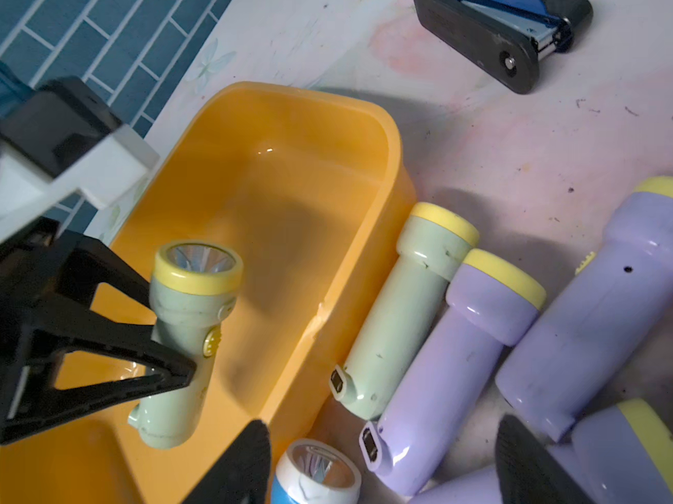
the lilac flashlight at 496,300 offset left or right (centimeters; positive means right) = +6.0
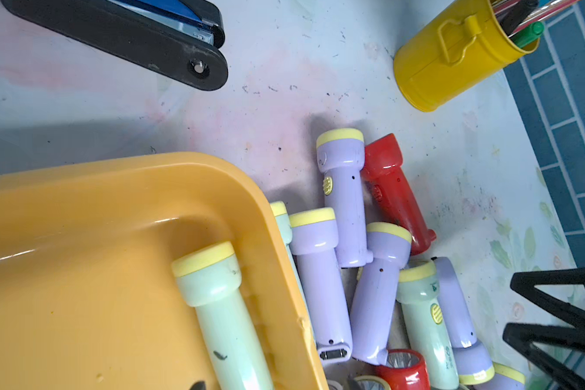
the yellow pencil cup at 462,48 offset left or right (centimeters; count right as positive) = +19.8
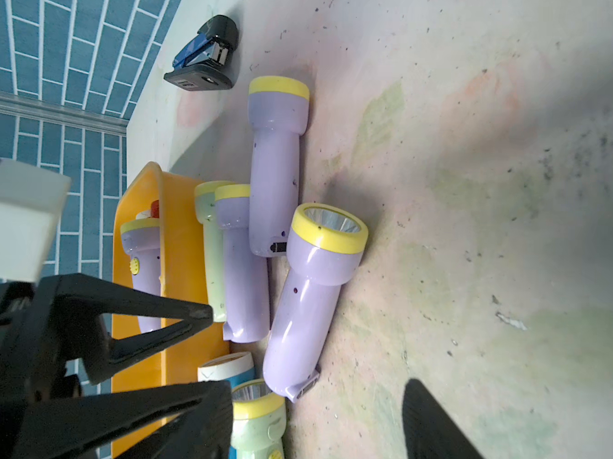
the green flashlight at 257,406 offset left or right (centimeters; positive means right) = -3.8
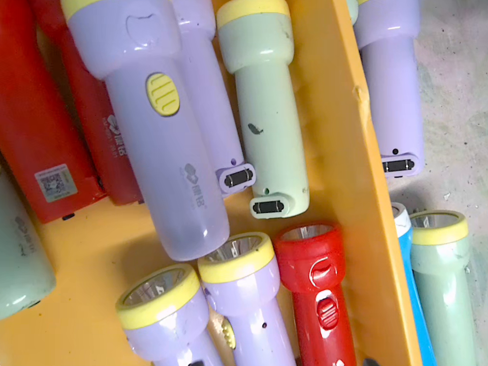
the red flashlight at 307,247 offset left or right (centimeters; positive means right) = +1.5
